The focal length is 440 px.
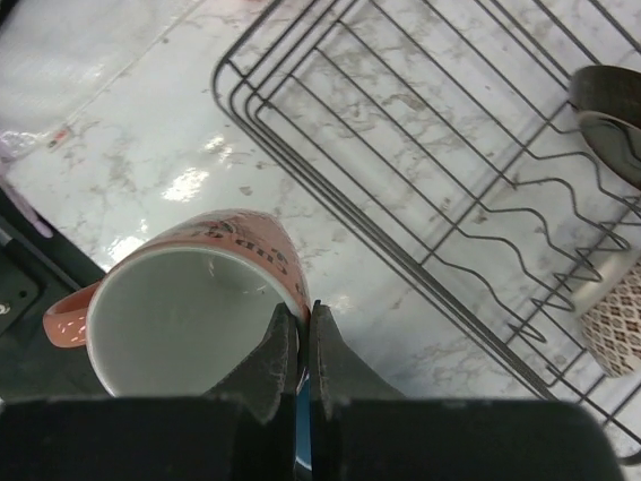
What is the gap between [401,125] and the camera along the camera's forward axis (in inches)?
15.76

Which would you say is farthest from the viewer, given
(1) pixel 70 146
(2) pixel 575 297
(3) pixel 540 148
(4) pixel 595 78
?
(3) pixel 540 148

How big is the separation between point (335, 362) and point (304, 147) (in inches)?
12.66

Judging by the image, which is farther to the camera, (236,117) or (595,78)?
(236,117)

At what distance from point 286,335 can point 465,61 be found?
37.0 centimetres

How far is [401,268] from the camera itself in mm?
409

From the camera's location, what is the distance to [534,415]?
0.110ft

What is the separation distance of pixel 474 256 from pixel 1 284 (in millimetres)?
423

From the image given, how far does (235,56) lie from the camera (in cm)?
38.6

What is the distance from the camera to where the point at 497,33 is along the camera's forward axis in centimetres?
40.1

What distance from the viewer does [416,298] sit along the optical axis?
0.411 m

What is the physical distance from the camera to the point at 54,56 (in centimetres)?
37.4

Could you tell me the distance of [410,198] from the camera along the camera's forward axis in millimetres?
405

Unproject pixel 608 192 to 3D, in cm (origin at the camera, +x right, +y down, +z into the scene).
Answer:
(27.0, -4.4, 41.6)

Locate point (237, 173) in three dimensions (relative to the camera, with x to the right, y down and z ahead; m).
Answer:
(-0.073, -0.059, 0.393)

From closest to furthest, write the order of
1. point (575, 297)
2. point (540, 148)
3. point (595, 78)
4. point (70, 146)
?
1. point (595, 78)
2. point (575, 297)
3. point (70, 146)
4. point (540, 148)

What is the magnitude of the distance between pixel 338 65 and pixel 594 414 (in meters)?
0.415

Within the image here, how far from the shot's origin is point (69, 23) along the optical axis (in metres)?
0.374

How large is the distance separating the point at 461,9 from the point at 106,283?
395 millimetres

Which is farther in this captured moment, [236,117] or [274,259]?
[236,117]

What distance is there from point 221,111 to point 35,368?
285 mm

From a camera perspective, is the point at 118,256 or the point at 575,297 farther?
the point at 118,256

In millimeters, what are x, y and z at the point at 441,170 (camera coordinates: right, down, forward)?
(110, -64, 405)
